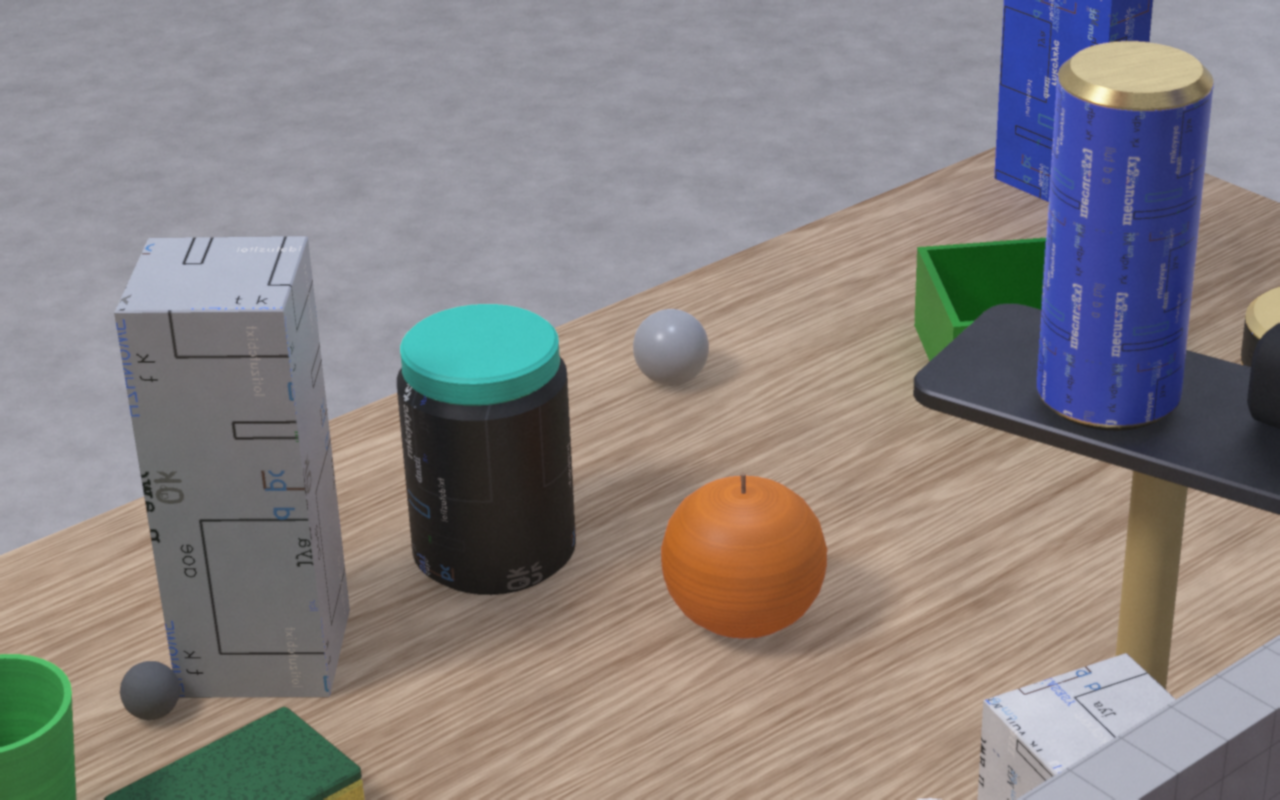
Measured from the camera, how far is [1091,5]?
4.672ft

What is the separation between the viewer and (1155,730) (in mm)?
619

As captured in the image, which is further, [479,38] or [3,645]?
[479,38]

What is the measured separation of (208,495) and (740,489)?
9.65 inches

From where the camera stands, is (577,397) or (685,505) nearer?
(685,505)

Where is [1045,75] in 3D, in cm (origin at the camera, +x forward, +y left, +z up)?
(147.5, -25.3, 20.3)

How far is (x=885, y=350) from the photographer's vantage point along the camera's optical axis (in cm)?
135.6

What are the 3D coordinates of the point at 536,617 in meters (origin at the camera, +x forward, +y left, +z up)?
(1.143, 0.050, -0.105)

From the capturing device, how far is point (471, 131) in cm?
338.5

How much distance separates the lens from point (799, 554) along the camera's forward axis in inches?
42.83

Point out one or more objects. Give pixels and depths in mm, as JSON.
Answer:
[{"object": "can", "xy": [1122, 232], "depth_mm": 820}, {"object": "ball", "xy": [670, 347], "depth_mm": 1301}]

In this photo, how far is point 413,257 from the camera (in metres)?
3.052

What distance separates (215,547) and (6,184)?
7.738 ft

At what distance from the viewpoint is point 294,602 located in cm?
106.5

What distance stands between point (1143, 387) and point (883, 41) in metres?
2.836

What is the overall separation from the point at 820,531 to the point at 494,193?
2.147 meters

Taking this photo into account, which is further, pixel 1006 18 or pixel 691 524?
pixel 1006 18

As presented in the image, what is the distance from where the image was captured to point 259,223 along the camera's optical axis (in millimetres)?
3150
